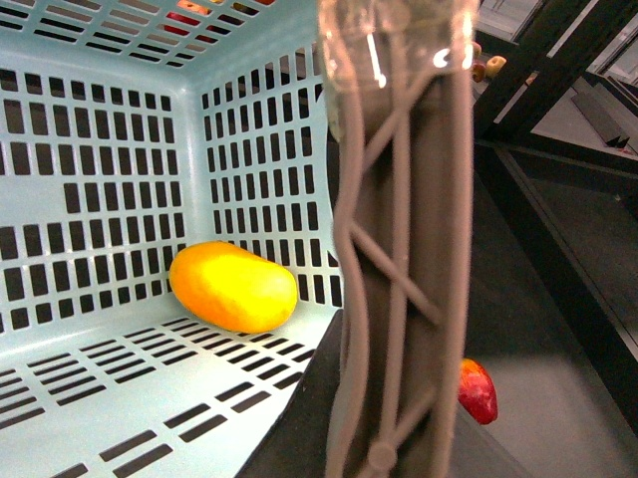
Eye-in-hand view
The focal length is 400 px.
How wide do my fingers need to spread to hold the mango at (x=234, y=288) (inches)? 2 in
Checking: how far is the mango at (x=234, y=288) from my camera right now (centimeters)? 28 cm
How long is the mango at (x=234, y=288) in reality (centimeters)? 10 cm
